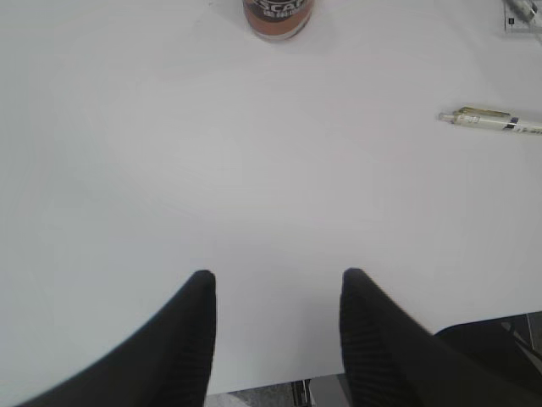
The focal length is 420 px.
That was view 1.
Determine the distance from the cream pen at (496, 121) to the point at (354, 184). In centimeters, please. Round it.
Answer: 13 cm
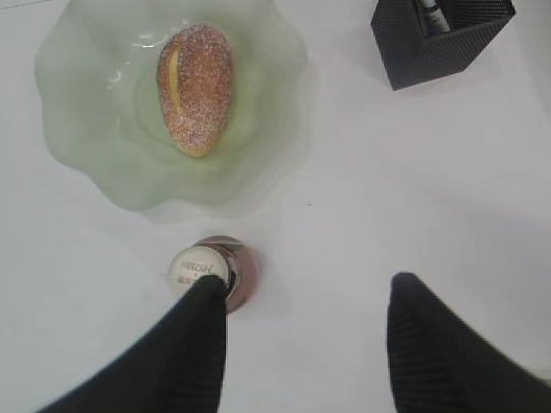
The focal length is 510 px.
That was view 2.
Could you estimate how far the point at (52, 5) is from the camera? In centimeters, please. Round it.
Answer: 49 cm
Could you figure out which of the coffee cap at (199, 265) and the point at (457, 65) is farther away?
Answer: The point at (457, 65)
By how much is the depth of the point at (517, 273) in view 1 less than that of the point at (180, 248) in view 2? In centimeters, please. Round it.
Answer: 10 cm
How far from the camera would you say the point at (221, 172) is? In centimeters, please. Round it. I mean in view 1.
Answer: 35 cm
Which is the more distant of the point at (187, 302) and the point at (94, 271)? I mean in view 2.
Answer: The point at (94, 271)
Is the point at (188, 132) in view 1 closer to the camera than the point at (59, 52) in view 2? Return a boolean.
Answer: True
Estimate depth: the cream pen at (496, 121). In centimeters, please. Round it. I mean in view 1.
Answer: 35 cm
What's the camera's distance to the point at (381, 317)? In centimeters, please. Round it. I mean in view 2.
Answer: 44 cm
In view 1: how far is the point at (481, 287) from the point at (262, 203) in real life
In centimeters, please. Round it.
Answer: 20 cm
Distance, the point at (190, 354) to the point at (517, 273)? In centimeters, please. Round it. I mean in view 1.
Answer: 35 cm
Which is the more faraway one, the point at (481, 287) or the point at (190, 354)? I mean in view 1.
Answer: The point at (481, 287)
